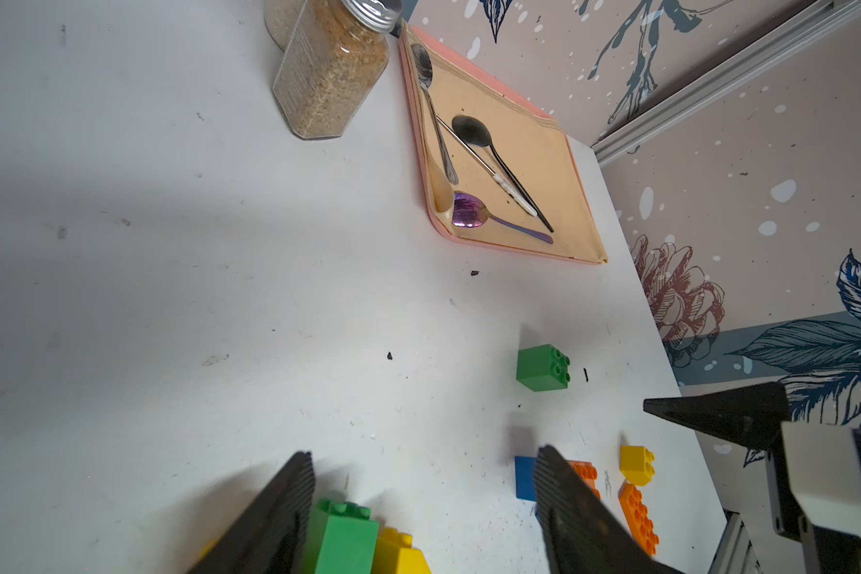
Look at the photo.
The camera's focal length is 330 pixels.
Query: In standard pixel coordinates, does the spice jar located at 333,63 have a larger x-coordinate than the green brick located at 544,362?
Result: no
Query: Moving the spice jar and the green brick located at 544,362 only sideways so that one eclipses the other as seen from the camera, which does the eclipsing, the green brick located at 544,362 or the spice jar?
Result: the spice jar
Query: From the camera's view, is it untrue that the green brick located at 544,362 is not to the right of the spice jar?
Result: yes
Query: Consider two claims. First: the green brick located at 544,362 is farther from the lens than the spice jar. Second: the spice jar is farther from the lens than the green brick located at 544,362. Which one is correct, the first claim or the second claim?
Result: the first claim
